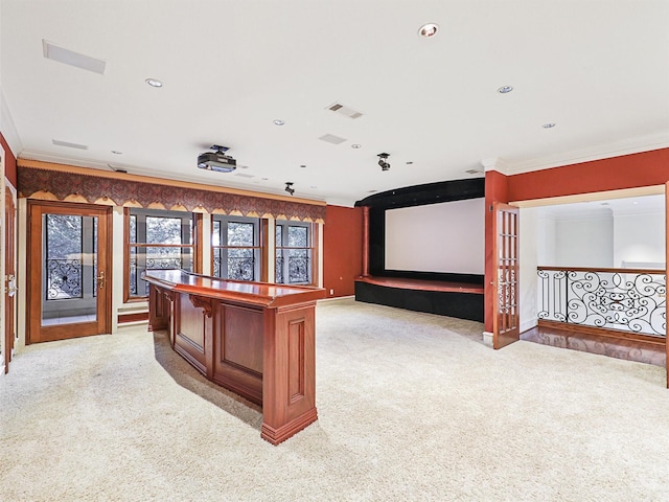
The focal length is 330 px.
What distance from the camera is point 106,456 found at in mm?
2119

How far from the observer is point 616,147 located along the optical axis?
400 centimetres

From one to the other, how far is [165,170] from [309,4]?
4.77m

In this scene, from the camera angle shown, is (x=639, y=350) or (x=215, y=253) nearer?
(x=639, y=350)

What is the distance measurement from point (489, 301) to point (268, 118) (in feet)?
12.9

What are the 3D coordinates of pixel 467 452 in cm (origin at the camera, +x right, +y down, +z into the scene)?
(88, 133, 217)

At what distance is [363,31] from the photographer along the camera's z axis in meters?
2.03

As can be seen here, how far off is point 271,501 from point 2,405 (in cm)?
276

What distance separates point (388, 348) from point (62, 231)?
5.18 m

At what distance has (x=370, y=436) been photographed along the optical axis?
2.35 m

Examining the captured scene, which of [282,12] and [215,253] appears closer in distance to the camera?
[282,12]

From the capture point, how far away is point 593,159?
4219mm

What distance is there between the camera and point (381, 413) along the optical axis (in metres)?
2.70

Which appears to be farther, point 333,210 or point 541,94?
point 333,210

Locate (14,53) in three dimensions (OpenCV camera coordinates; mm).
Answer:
(-2202, -1355, 2254)

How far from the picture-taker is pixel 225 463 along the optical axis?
2.04m

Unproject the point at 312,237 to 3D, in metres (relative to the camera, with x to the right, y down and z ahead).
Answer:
(-0.58, -0.34, 8.48)

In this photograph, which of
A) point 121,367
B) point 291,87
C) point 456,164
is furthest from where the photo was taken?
point 456,164

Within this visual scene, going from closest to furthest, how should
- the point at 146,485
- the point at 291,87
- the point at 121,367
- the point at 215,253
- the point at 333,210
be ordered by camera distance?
the point at 146,485 < the point at 291,87 < the point at 121,367 < the point at 215,253 < the point at 333,210

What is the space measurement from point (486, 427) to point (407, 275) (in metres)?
6.15

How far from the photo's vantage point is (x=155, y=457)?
2.10 m

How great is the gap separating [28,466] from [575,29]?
14.2ft

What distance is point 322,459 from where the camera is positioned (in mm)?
2084
